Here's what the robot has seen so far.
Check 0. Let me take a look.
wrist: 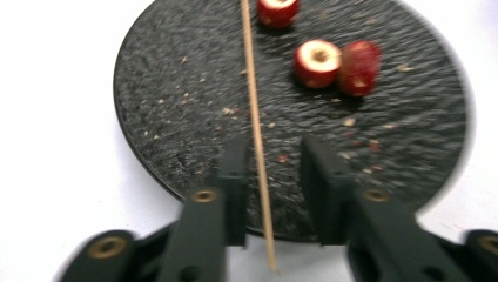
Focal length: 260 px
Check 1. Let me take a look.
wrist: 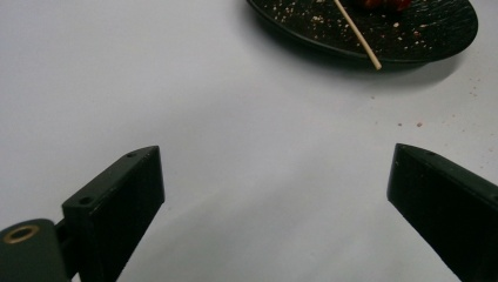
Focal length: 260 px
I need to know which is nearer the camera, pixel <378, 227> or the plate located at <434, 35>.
Pixel <378, 227>
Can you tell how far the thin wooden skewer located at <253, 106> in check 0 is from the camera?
15.2 cm
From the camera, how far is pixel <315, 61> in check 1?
20.2 cm
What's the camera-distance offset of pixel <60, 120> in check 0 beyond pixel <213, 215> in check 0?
9.1 cm
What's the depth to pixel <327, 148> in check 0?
9.0 cm
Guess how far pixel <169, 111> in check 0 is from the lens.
14.0 cm
